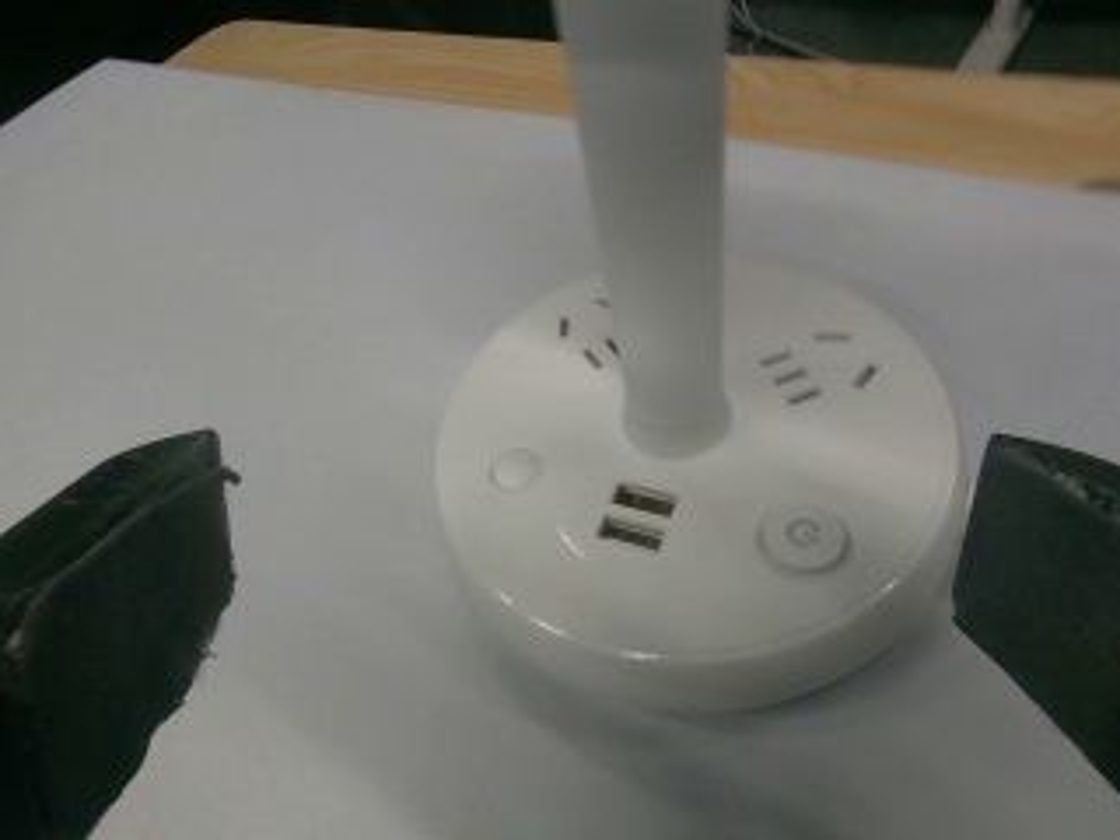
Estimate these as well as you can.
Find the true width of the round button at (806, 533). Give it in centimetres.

1.5 centimetres

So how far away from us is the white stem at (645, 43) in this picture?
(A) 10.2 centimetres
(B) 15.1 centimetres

A

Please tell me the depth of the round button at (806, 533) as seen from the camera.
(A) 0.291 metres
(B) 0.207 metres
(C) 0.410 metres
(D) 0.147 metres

D

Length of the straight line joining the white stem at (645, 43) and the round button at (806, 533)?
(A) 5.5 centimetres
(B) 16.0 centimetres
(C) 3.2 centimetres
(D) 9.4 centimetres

D

